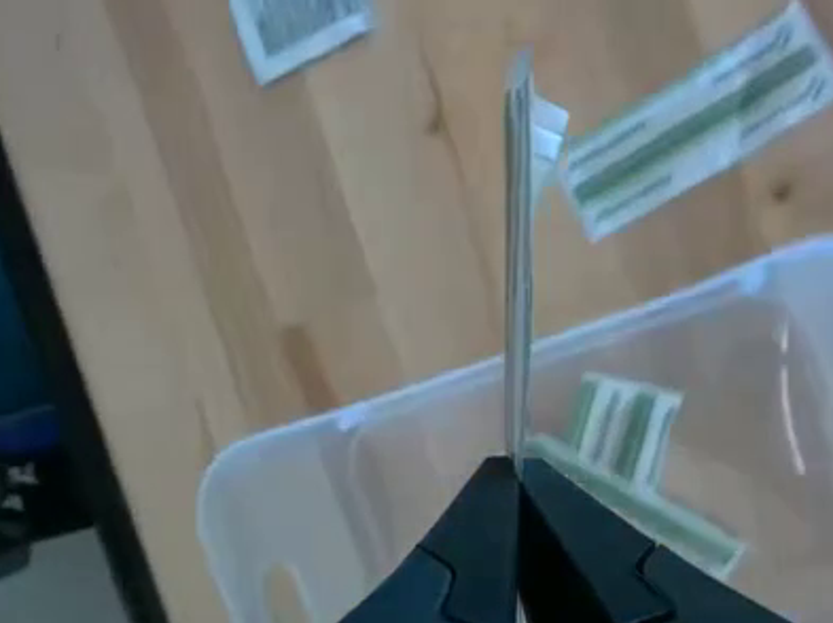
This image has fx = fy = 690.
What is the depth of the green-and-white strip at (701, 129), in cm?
22.5
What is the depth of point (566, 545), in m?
0.076
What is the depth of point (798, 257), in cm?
22.3
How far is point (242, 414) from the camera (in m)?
0.280
